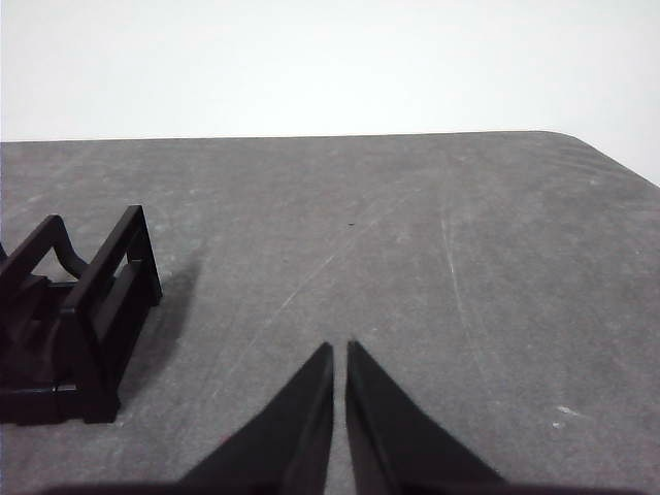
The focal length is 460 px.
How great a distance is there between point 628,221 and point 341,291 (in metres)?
0.32

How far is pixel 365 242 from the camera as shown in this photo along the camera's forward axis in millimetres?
436

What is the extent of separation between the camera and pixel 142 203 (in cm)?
50.5

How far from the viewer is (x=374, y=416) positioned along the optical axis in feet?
0.27

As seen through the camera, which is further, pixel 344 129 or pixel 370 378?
pixel 344 129

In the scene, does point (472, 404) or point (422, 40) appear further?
point (422, 40)

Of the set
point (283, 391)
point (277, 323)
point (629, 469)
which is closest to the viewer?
point (283, 391)

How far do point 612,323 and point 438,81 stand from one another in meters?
0.46

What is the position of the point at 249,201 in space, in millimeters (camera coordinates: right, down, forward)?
(-98, -49, 513)

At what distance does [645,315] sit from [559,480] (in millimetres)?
176

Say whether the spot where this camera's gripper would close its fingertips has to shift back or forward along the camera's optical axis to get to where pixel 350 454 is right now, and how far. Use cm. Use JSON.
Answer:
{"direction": "forward", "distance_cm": 12.1}

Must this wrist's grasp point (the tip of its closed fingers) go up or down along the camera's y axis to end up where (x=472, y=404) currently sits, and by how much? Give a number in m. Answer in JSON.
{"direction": "down", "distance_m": 0.064}

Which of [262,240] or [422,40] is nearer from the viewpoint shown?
[262,240]

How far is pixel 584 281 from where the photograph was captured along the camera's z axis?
0.39 metres

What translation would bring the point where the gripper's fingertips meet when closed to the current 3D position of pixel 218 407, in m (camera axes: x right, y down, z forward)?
(-0.070, 0.064, 0.146)

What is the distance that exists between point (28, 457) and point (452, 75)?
0.66m

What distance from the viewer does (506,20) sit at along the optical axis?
648 millimetres

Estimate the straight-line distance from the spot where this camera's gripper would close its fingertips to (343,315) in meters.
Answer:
0.22

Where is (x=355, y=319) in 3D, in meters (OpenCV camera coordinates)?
(0.013, 0.054, 0.340)

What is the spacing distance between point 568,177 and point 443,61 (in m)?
0.24

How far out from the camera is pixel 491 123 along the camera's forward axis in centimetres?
72.4

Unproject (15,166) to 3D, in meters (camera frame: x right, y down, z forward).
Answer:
(-0.412, -0.102, 0.596)

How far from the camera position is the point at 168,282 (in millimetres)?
379

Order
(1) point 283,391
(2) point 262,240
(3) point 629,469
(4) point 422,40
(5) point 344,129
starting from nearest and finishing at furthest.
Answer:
(1) point 283,391 < (3) point 629,469 < (2) point 262,240 < (4) point 422,40 < (5) point 344,129

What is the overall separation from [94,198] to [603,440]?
0.51 meters

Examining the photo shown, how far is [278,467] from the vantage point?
70 millimetres

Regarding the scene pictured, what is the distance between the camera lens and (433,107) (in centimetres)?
70.5
